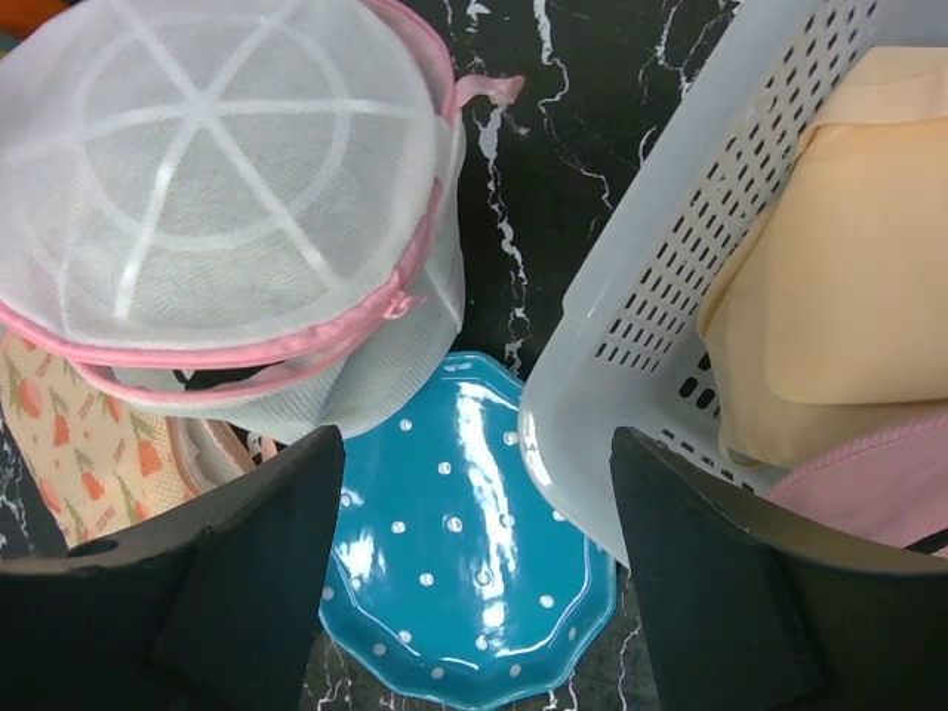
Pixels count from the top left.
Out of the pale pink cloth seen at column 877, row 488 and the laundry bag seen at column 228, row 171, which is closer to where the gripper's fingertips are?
laundry bag

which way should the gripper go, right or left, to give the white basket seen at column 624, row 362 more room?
left

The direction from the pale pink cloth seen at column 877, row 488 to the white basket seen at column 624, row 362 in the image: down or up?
up

